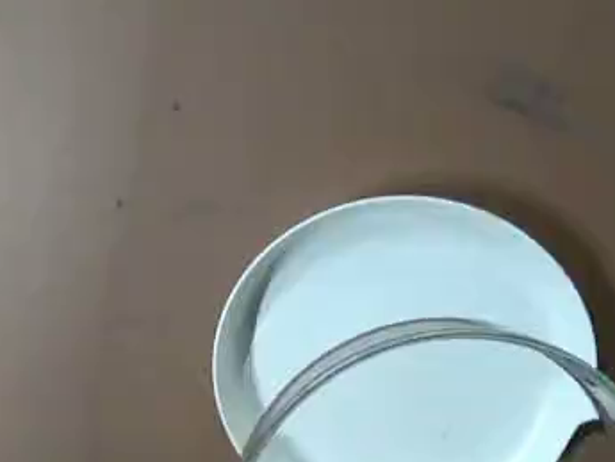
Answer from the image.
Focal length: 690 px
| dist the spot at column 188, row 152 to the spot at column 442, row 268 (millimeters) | 135 |
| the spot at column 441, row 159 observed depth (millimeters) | 327 |
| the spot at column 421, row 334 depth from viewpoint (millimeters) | 218 |
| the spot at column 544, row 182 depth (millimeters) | 326 |
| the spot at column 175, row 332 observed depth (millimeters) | 359 |
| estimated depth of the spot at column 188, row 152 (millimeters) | 335 |
